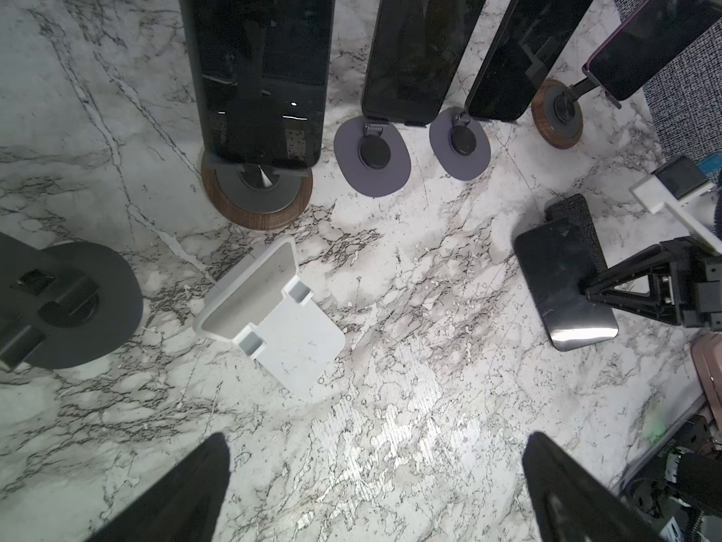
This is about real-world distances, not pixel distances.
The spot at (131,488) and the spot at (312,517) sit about 14 centimetres from each other.
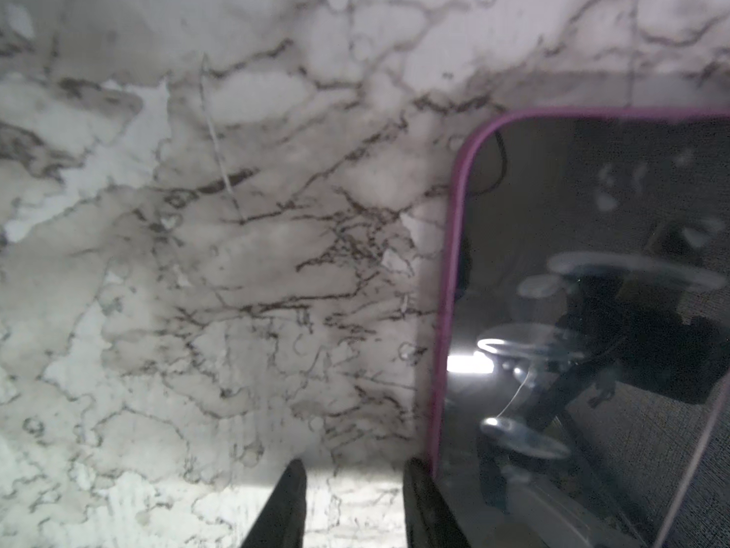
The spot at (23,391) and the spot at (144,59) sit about 8 centimetres from each other.
